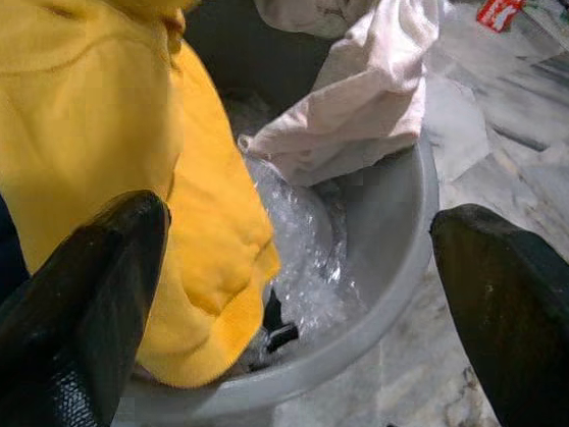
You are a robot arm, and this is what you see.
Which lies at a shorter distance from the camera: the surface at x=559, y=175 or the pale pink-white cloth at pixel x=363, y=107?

the pale pink-white cloth at pixel x=363, y=107

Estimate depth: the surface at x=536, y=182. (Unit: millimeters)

1247 mm

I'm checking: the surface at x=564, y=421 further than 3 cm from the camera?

yes

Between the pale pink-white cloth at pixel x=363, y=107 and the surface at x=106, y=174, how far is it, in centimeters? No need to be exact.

20 cm

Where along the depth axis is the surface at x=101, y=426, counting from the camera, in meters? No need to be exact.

0.07 m

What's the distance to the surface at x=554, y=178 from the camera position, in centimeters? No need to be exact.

128 cm

